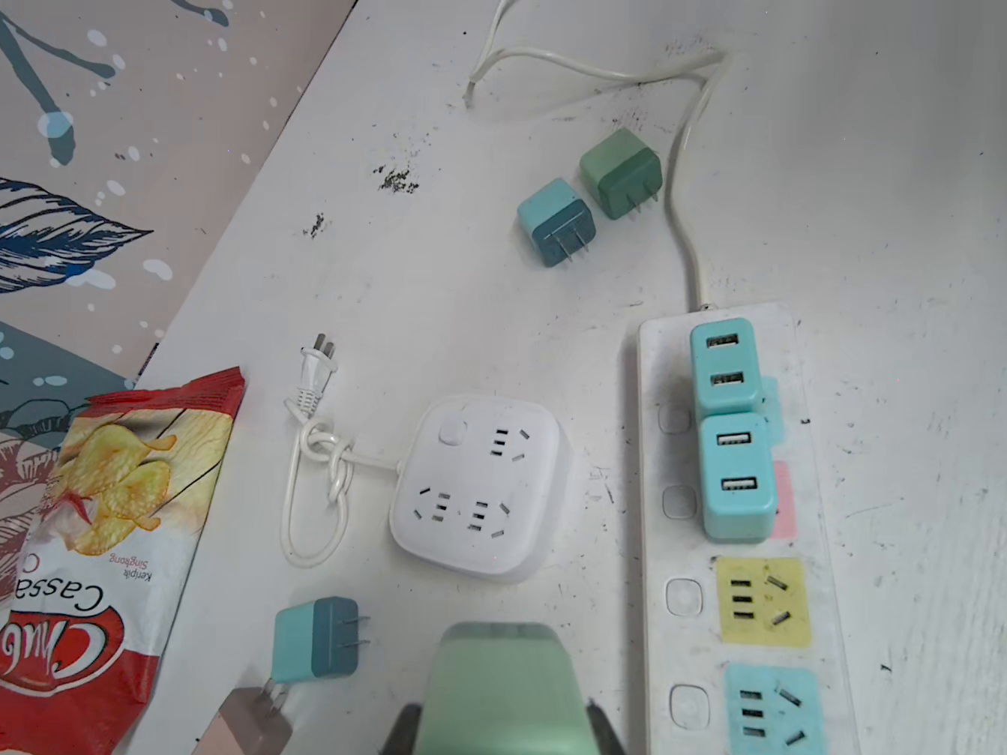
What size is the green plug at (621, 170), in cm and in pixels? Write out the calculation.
Physical size ≈ 4.9 cm
Endpoints: (602, 141), (642, 201)
Size in the image = sqrt((642 - 602)^2 + (201 - 141)^2) = 72 px
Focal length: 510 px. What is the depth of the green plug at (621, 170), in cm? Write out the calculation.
Distance = focal length * physical size / size in the image = 510 * 4.9 / 72 = 34.7 cm
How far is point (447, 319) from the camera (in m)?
0.387
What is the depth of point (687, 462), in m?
0.251
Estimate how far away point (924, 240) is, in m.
0.277
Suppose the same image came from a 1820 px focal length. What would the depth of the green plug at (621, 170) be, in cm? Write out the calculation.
Distance = focal length * physical size / size in the image = 1820 * 4.9 / 72 = 123.9 cm
